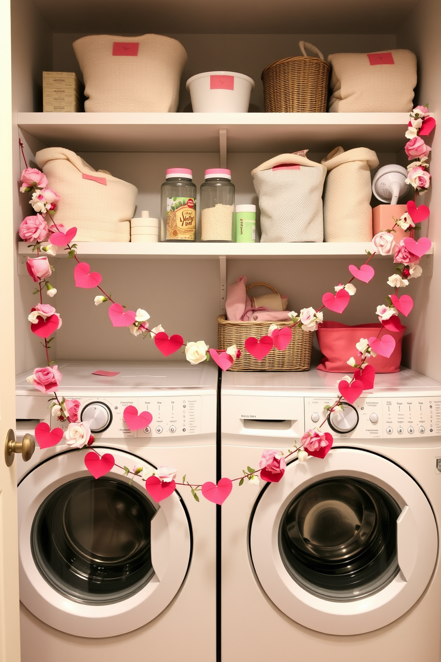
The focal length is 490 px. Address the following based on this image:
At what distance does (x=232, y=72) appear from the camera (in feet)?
5.20

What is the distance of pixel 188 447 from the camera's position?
144 centimetres

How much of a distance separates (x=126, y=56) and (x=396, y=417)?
56.2 inches

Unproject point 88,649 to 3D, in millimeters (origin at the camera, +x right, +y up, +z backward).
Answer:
(-393, -950, -1455)

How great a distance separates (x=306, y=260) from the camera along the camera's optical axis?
199 cm

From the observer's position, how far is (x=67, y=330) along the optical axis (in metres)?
2.00

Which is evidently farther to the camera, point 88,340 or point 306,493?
point 88,340

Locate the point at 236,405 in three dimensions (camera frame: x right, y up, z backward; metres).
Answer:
(0.05, -0.22, -1.44)

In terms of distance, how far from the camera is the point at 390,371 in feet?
5.58

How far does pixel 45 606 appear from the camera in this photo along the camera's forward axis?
142 cm

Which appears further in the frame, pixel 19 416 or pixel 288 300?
pixel 288 300

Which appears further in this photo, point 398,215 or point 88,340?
point 88,340

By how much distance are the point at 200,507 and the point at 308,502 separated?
338 mm

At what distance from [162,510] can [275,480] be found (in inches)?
13.5

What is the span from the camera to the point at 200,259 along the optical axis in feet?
6.32

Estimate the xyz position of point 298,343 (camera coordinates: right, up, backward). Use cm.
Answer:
(28, -4, -172)

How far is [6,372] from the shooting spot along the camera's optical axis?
105 centimetres

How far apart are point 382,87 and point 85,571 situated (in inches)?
71.8

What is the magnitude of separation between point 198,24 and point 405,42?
0.79 metres

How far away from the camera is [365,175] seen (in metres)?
1.65

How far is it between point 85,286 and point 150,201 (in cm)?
68
